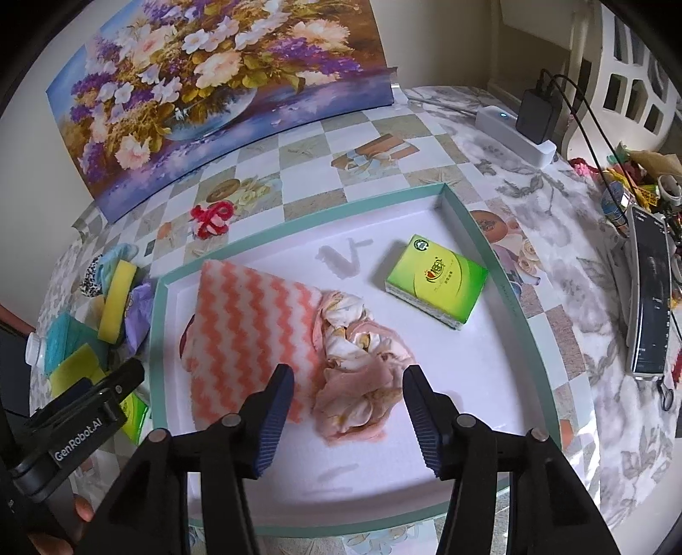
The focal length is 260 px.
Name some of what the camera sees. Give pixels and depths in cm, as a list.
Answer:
- pink-and-white zigzag towel (247, 325): 16.1 cm
- crumpled pink floral cloth (362, 376): 14.7 cm
- power strip (516, 132): 22.7 cm
- green tissue pack (437, 282): 17.0 cm

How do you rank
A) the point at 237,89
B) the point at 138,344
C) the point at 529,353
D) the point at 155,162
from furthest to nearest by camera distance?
the point at 155,162 → the point at 237,89 → the point at 138,344 → the point at 529,353

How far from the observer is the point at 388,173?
0.842 feet

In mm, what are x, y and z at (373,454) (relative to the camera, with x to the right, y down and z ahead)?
(19, 103, 155)

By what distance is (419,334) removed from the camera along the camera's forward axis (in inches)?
7.17

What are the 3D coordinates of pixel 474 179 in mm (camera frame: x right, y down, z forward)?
(138, -130, 235)

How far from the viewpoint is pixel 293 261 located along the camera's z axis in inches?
8.91

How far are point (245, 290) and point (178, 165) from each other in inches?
13.83

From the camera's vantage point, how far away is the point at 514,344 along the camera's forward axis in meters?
0.159

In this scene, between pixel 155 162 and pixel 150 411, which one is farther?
pixel 155 162

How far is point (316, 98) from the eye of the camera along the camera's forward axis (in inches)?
11.95

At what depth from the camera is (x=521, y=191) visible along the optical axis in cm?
22.0

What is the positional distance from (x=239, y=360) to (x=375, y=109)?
37.9cm

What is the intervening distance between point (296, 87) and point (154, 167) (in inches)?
10.76

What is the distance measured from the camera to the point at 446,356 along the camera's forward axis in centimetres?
17.2

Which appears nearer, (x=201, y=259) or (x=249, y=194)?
(x=201, y=259)

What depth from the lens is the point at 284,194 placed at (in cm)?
26.9

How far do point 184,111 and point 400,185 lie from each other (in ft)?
1.166
